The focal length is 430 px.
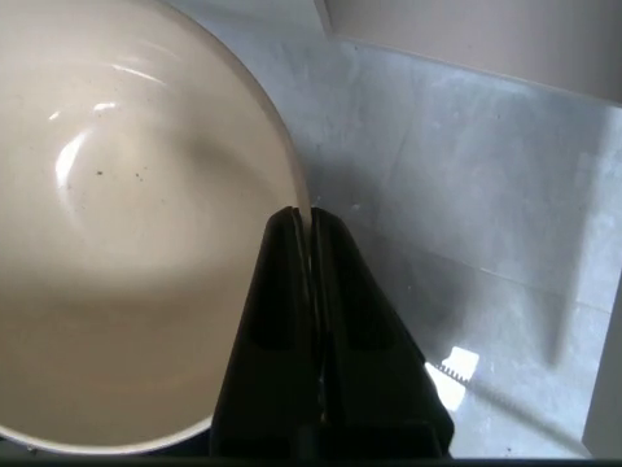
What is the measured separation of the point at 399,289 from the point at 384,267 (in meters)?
0.04

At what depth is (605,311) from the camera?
642mm

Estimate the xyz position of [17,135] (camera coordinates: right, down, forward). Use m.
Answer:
(-0.116, -0.039, 0.158)

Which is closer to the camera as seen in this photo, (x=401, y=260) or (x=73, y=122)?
(x=73, y=122)

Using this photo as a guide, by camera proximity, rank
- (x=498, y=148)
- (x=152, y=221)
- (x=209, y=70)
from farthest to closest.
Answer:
(x=498, y=148) → (x=152, y=221) → (x=209, y=70)

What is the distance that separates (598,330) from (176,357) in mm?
677

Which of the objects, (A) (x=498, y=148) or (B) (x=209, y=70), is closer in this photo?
(B) (x=209, y=70)

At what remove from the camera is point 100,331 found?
170 mm

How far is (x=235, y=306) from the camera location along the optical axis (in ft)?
0.53

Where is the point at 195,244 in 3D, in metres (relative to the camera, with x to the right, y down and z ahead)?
(-0.048, 0.005, 0.172)

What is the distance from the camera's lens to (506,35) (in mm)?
502

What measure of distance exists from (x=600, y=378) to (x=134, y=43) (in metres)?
0.62

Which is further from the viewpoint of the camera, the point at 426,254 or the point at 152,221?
the point at 426,254

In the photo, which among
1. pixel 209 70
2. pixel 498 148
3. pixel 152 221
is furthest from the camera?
pixel 498 148

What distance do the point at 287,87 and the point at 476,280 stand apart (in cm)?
42.0

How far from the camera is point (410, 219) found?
0.68 metres

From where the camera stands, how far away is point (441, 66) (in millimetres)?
635

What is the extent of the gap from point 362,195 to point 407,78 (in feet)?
0.61

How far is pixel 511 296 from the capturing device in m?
0.66

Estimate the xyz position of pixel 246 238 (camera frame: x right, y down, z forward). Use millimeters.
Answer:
(-25, 2, 161)

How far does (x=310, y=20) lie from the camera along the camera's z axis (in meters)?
0.65

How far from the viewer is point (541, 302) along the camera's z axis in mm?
657

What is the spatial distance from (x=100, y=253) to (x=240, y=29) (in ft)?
1.96
